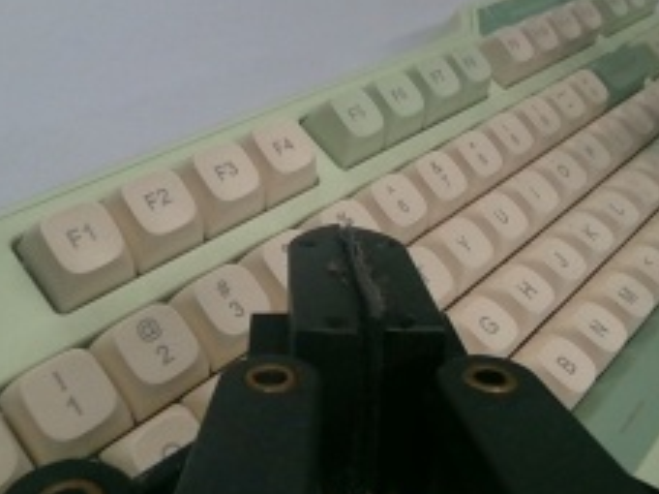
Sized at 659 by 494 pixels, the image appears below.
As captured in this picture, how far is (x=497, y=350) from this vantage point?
151mm

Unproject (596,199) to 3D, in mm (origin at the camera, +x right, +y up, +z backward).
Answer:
(82, 15, -204)

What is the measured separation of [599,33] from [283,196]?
181 millimetres

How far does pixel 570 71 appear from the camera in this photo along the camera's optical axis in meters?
0.247

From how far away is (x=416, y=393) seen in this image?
0.262ft

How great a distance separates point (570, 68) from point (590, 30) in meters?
0.024

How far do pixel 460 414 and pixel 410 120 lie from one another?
0.131 meters

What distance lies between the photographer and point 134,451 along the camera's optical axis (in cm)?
10.6

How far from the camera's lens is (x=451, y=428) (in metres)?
0.071

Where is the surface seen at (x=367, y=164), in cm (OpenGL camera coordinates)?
(1.0, 2.3, -17.7)

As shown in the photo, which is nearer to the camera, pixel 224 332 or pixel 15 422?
pixel 15 422

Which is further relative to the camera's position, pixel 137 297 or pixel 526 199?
pixel 526 199

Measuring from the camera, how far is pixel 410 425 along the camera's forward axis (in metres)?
0.081

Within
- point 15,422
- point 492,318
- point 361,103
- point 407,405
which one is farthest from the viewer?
point 361,103

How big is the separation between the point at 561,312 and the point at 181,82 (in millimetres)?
143

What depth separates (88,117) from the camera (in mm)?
194

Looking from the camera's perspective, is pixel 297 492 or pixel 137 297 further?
pixel 137 297

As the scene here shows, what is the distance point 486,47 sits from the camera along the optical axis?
227 millimetres

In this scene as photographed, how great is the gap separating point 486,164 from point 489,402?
4.98 inches

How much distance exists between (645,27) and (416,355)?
27.2 cm

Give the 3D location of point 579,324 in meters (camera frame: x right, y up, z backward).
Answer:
(0.063, -0.020, -0.166)

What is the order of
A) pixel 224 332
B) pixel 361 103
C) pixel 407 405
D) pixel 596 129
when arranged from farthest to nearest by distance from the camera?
pixel 596 129
pixel 361 103
pixel 224 332
pixel 407 405

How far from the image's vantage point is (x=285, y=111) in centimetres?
17.8
